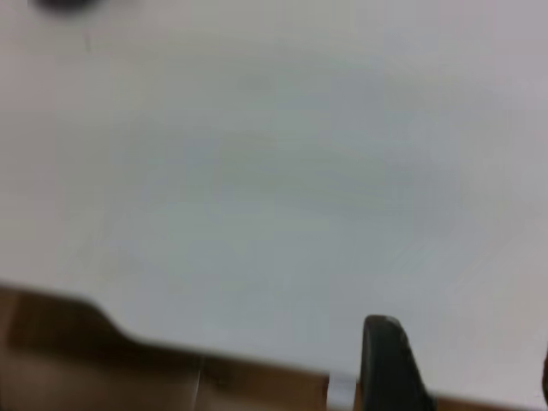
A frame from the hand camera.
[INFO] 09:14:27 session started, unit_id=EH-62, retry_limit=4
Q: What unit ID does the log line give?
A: EH-62
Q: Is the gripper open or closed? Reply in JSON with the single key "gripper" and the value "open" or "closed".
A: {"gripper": "open"}
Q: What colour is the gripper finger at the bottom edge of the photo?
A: Black
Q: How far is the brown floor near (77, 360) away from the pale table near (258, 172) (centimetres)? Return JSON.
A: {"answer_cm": 45.6}
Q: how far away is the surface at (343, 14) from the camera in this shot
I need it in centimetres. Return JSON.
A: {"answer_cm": 55.0}
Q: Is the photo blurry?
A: Yes, the photo is blurry.
